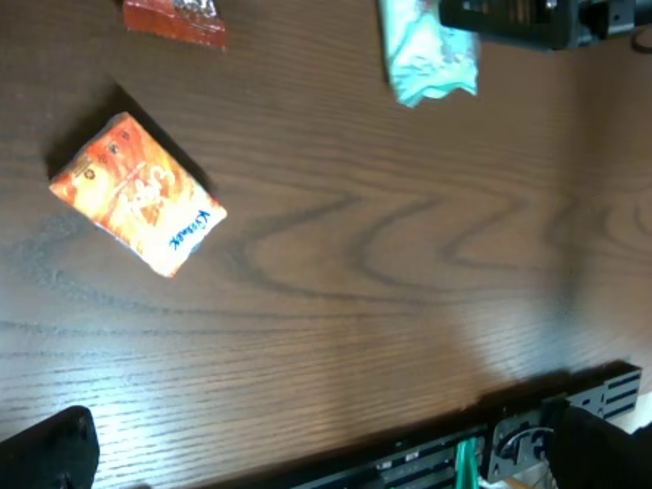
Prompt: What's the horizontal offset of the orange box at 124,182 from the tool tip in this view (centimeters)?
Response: left by 9.6 centimeters

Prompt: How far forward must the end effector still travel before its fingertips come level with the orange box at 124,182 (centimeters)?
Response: approx. 15.6 centimeters

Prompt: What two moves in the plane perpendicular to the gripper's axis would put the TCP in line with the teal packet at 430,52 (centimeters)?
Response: right by 7.8 centimeters, then up by 6.0 centimeters

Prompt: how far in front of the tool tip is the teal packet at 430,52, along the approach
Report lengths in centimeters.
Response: approx. 30.0 centimeters

